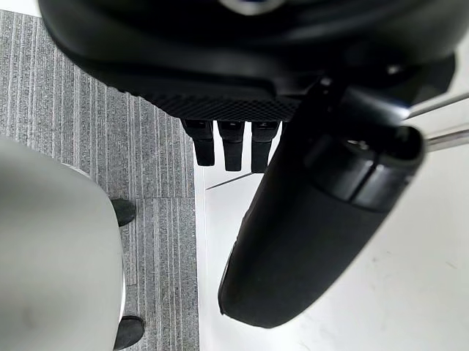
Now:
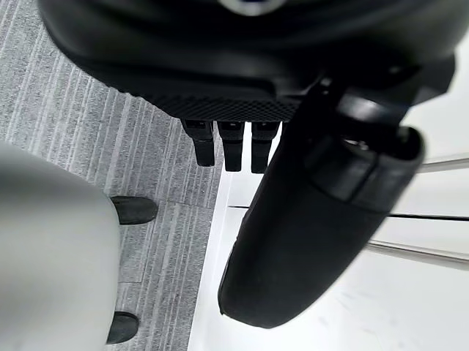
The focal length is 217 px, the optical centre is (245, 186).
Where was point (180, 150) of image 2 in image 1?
[144, 144]
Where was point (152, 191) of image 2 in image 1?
[125, 191]
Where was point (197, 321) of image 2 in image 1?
[202, 309]
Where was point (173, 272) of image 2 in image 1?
[167, 267]
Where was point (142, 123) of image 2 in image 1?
[97, 123]
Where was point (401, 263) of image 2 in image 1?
hidden
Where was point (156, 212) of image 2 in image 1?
[134, 211]
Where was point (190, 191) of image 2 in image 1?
[166, 183]
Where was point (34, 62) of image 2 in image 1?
out of view
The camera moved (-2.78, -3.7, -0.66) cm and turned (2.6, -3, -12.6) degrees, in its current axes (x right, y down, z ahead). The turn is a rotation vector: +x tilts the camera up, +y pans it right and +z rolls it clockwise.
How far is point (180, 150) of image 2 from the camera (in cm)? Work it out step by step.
Same point in image 1: (144, 144)
Lens distortion: small
With the camera's turn undone = (144, 144) rotated by (-2.6, 3, 12.6) degrees = (168, 136)
Parallax in y = 136 − 150 = -14 px
Pixels from centre = 136 − 186 = -50 px
Depth = (focal length × move down − pixels from centre × move ahead) ÷ parallax = (217 × (-3.7) − (-50) × (-0.66)) ÷ (-14) = (-802.9 − 33) ÷ (-14) = -835.9 ÷ (-14) = 59.7 cm
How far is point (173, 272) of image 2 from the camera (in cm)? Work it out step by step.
Same point in image 1: (167, 267)
Lens distortion: small
With the camera's turn undone = (167, 267) rotated by (-2.6, 3, 12.6) degrees = (162, 259)
Parallax in y = 259 − 272 = -13 px
Pixels from centre = 259 − 186 = 73 px
Depth = (focal length × move down − pixels from centre × move ahead) ÷ parallax = (217 × (-3.7) − 73 × (-0.66)) ÷ (-13) = (-802.9 − (-48.18)) ÷ (-13) = -754.72 ÷ (-13) = 58.1 cm
